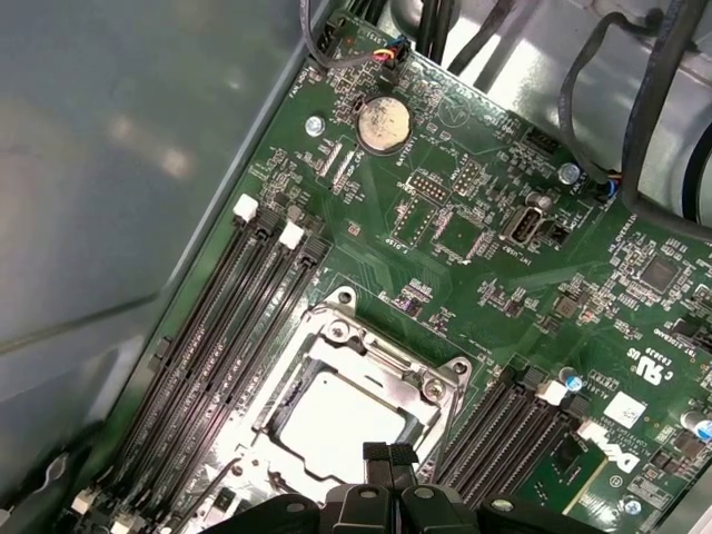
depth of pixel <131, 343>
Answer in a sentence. Judging by eye, pixel <131, 343> is 7.3 in from the camera.
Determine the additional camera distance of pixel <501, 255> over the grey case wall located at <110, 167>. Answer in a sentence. How much farther pixel <501, 255> is than the grey case wall located at <110, 167> from the camera: 2.7 in.
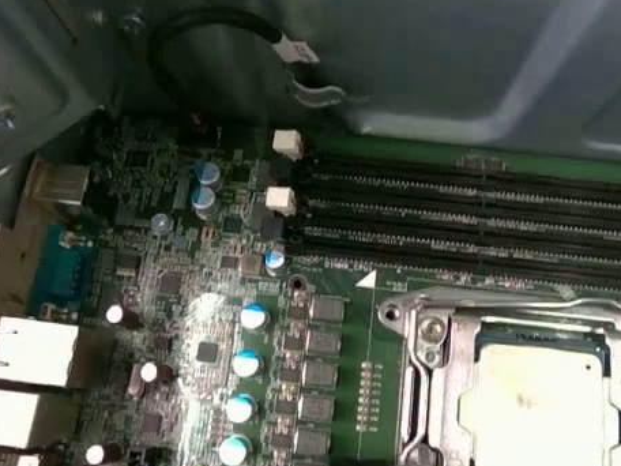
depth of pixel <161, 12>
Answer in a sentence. Judging by eye, pixel <161, 12> is 5.8 in from the camera.
